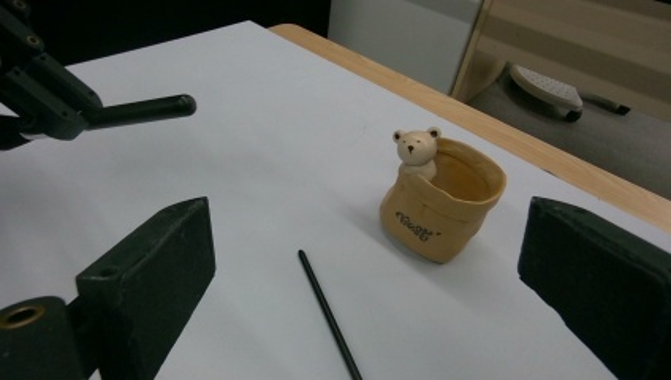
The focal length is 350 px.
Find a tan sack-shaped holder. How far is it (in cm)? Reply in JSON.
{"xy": [434, 211], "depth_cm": 25.2}
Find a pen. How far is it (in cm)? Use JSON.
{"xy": [345, 352], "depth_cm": 22.8}
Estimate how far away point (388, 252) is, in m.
0.293
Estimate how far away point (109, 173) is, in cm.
32.9
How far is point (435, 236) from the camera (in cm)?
26.4
